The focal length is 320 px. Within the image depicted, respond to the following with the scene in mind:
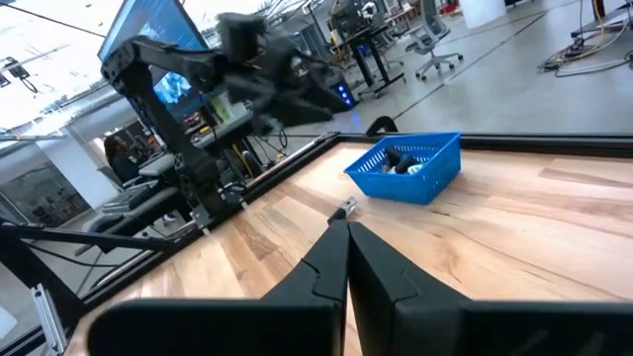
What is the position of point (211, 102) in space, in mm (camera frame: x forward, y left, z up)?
(1186, 393, 287)

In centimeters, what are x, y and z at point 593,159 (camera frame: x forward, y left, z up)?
(36.1, -31.4, 2.3)

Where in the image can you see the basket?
(406, 169)

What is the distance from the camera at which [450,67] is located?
389.4 cm

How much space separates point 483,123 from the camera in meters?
2.431

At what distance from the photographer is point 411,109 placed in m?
3.415

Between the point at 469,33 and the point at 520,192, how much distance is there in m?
5.250

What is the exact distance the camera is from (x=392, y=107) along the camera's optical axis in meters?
3.592

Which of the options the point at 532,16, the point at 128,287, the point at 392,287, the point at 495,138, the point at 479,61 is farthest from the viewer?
the point at 532,16

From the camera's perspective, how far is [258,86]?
1.649 ft

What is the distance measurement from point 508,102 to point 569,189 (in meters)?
2.609

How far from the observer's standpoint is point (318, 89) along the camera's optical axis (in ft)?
1.654

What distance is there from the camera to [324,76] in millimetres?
527

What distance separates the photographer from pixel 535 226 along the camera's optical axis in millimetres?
319

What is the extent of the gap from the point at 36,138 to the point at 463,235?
5.221 m

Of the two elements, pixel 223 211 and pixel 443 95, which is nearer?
pixel 223 211

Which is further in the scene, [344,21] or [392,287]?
[344,21]

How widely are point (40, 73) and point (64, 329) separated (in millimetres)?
4686
